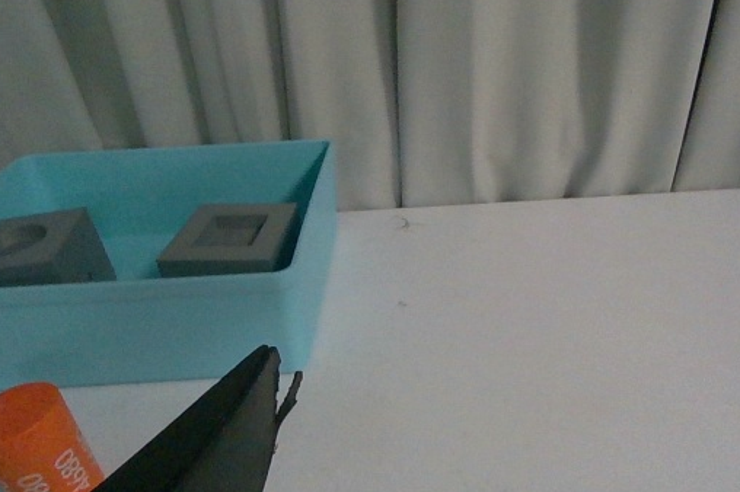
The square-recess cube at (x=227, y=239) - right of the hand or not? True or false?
false

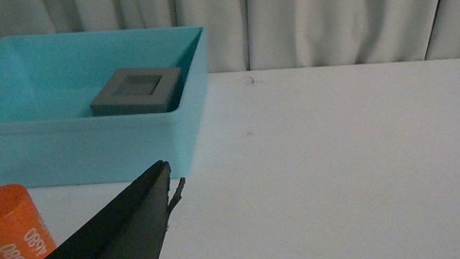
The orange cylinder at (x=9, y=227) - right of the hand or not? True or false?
false

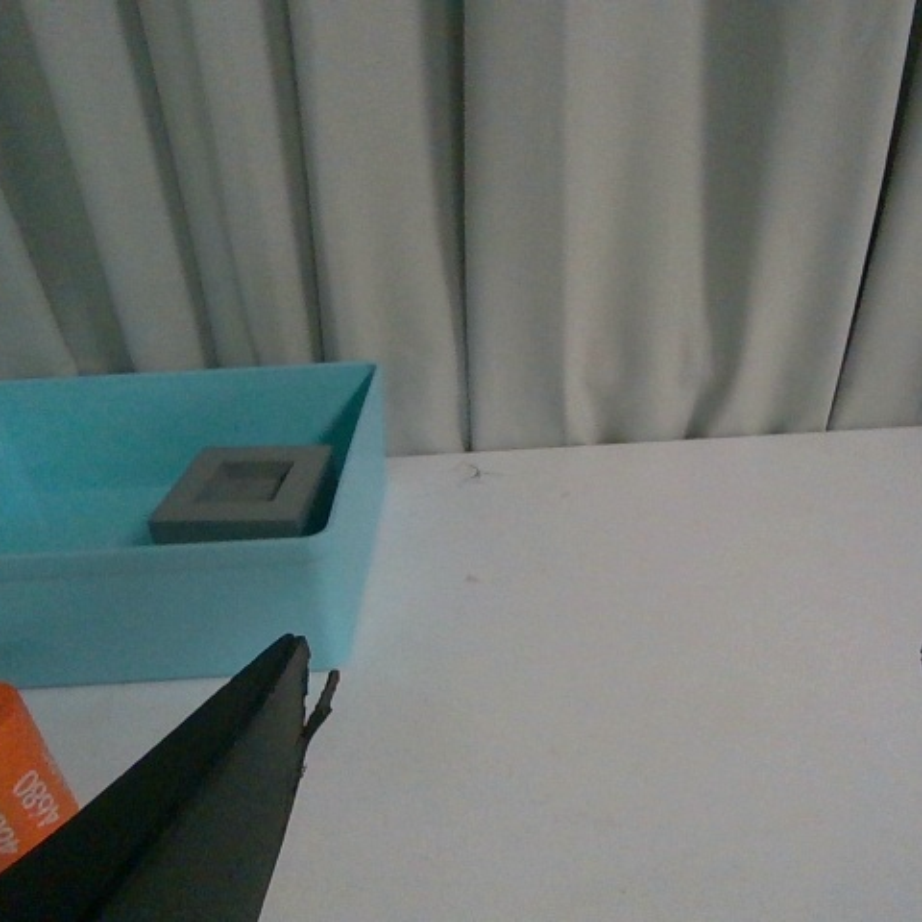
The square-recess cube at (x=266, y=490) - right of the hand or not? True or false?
false

